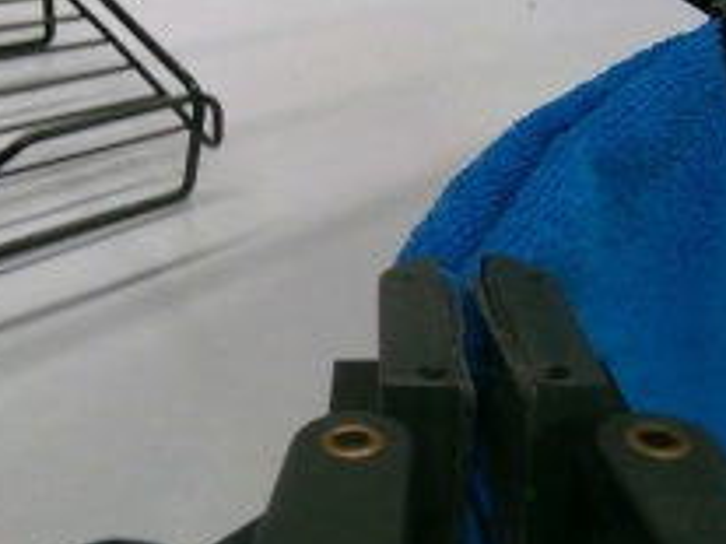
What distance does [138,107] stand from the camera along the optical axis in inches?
10.12

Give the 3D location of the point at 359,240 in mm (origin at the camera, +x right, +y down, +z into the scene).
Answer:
(-1, -12, 281)

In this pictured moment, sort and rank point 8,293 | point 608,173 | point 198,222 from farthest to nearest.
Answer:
point 198,222 > point 8,293 > point 608,173

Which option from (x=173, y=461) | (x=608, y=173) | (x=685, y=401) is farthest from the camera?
(x=173, y=461)

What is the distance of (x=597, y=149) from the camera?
14.7 cm

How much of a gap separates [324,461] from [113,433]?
0.504 ft

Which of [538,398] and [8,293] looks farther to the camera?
[8,293]

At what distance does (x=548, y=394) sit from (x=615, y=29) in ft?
1.482

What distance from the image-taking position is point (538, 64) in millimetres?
411

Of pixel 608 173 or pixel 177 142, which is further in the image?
pixel 177 142

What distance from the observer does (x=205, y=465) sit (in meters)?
0.204

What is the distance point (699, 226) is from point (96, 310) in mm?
170

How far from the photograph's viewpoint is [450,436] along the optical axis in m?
0.077

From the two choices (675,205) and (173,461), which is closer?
(675,205)

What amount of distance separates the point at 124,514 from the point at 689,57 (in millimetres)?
170

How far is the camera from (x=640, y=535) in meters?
0.060

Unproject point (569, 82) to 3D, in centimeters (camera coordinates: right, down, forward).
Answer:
(11.1, -10.2, 40.6)

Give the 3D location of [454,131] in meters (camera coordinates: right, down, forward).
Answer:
(0.042, -0.064, 0.346)

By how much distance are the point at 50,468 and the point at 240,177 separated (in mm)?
133

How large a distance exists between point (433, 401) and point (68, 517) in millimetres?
143

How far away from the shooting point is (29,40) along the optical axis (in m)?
0.316

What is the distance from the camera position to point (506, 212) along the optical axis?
4.47 inches

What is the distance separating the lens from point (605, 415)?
7.3cm
